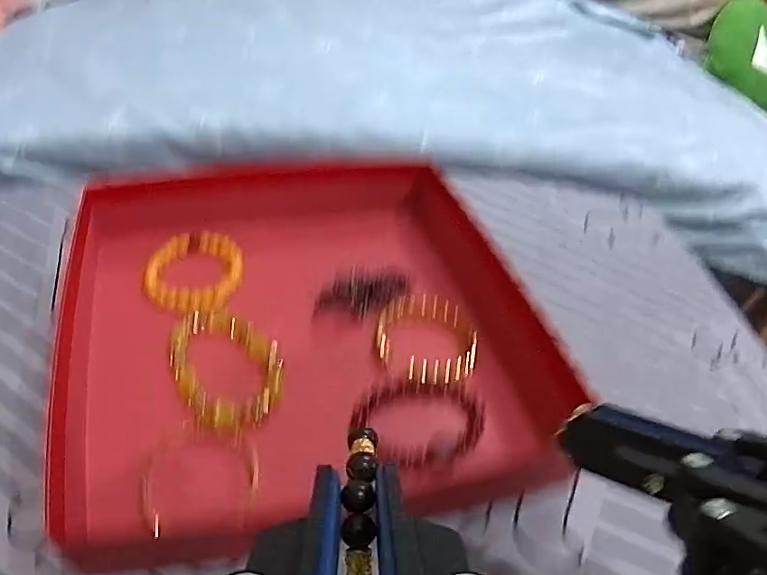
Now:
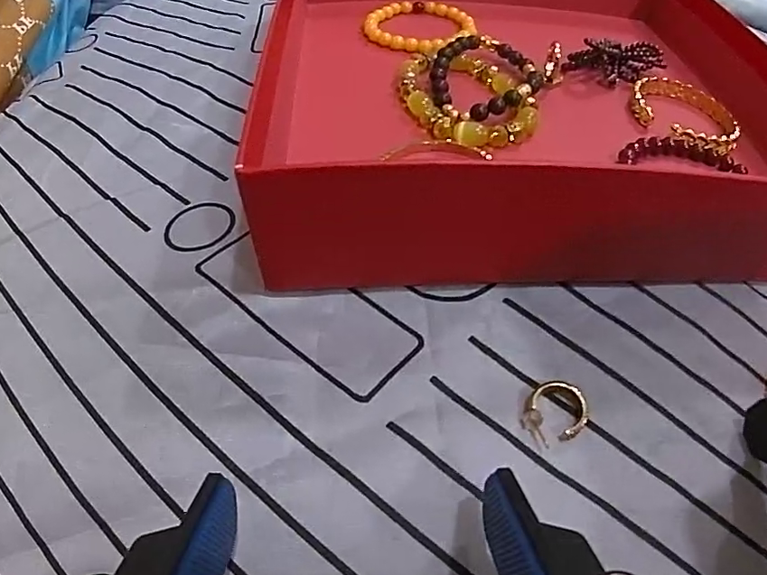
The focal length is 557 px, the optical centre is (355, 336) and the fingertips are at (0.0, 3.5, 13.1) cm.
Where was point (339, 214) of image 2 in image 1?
[120, 545]
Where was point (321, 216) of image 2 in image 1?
[108, 546]
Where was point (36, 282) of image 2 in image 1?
out of view
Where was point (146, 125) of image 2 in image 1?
out of view
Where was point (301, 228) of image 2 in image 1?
[100, 545]
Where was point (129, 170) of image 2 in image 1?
out of view
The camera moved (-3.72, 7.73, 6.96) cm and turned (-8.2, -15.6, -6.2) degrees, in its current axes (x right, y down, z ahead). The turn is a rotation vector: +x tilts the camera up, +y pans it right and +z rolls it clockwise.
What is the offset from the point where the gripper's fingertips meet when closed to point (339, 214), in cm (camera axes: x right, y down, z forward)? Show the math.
Same point in image 1: (120, 545)
Lens distortion: too large to triangulate
Depth ≈ 14.5 cm
Right of the camera = (x - centre x) * depth / focal length = (339 - 355) * 14.5 / 557 = -0.4 cm
Down from the camera = (y - centre y) * depth / focal length = (214 - 336) * 14.5 / 557 = -3.2 cm
Offset = (right, down, depth) - fingertips = (-0.4, -3.2, 14.5) - (0.0, 3.5, 13.1) = (-0.4, -6.7, 1.4) cm
Between the fingers? no
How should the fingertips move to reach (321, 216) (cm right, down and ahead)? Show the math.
Same point in image 1: (108, 546)
Lens distortion: too large to triangulate
Depth ≈ 14.5 cm
Right of the camera = (x - centre x) * depth / focal length = (321 - 355) * 14.5 / 557 = -0.9 cm
Down from the camera = (y - centre y) * depth / focal length = (216 - 336) * 14.5 / 557 = -3.1 cm
Offset = (right, down, depth) - fingertips = (-0.9, -3.1, 14.5) - (0.0, 3.5, 13.1) = (-0.9, -6.6, 1.4) cm
Between the fingers? no
